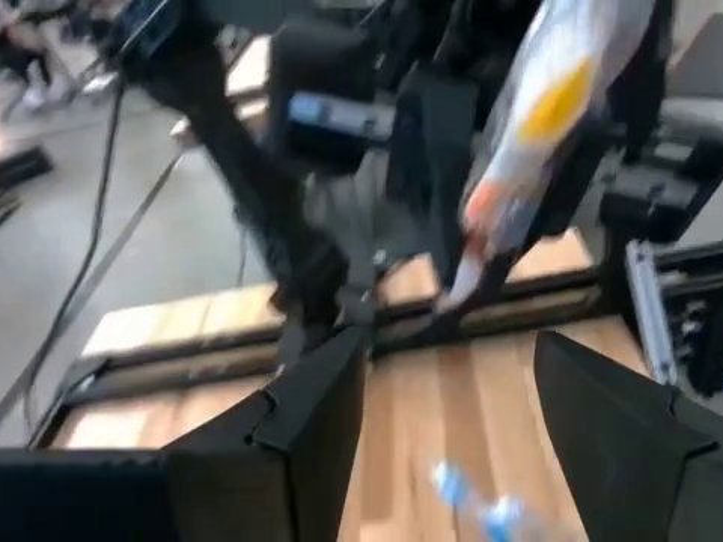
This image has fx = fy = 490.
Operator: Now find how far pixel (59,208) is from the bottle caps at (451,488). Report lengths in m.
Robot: 4.116
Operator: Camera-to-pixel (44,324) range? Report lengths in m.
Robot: 2.670
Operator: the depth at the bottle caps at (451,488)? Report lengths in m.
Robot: 0.457
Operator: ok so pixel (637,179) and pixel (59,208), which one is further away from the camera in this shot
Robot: pixel (59,208)
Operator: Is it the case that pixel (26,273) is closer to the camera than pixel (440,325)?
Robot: No.
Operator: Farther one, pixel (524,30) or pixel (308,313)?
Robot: pixel (308,313)
